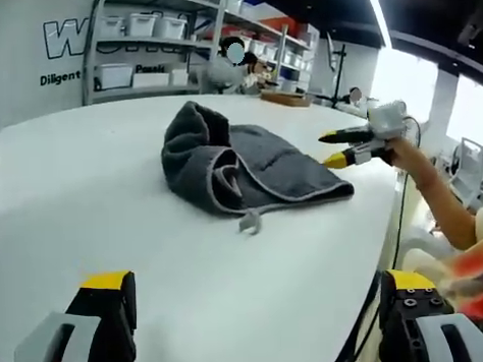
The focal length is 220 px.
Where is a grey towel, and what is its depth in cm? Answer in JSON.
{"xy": [226, 169], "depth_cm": 27.5}
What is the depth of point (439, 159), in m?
3.986
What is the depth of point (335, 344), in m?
0.125
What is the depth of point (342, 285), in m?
0.182
